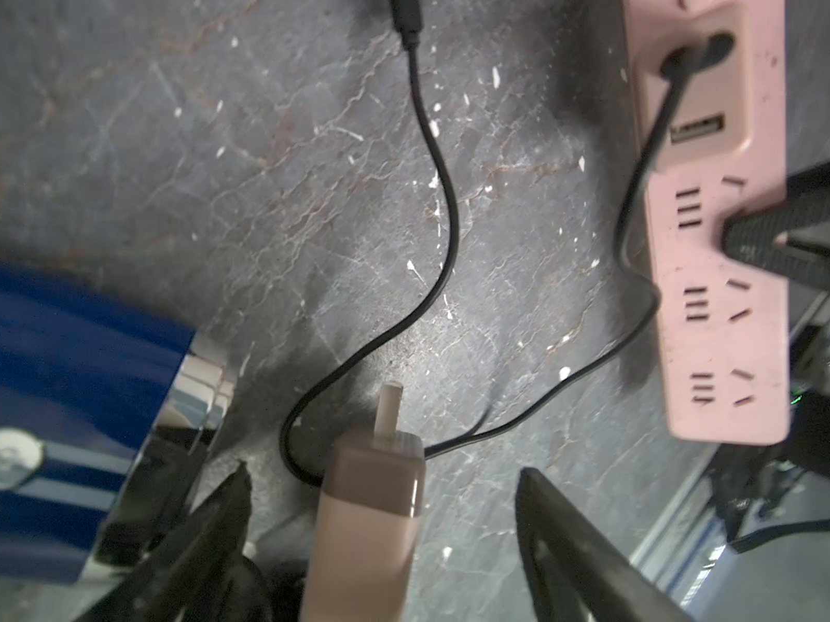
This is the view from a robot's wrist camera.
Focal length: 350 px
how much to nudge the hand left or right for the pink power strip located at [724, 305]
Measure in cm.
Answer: Best guess: 15.3 cm right.
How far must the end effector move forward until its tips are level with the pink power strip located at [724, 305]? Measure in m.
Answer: Around 0.074 m forward.
